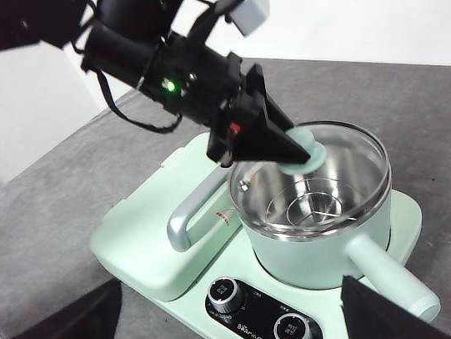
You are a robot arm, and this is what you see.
What's the depth of the open pot @ (324, 242) in this frame? In centimetres, please. Answer in a sentence. Don't guess: give null if it isn't shown.
Answer: Relative to the camera, the open pot @ (324, 242) sits at a depth of 33.3cm.
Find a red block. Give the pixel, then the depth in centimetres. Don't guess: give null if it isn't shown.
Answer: null
